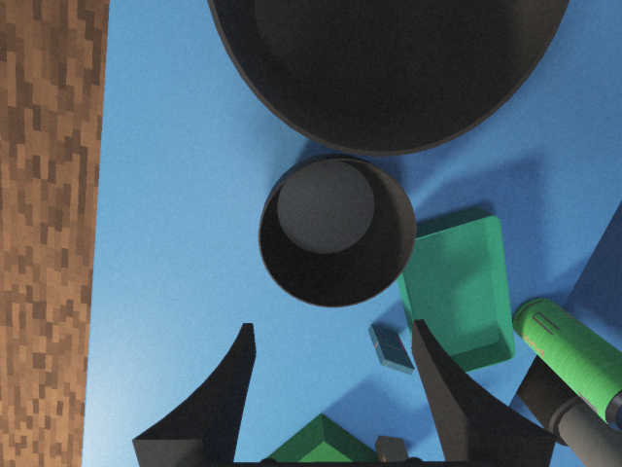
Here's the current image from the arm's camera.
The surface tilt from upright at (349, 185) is 90 deg.
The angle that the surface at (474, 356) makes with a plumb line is 0 deg.
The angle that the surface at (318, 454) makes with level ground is 1 deg.
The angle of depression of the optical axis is 69 deg.
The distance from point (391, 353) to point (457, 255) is 4.8 in.
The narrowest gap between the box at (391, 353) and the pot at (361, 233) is 3.3 in.
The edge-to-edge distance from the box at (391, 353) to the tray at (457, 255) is 0.5 in.
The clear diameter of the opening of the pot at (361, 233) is 4.6 in.
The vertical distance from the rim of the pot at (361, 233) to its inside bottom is 3.2 in.
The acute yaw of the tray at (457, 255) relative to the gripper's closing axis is 76 deg.
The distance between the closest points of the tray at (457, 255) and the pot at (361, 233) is 0.6 in.
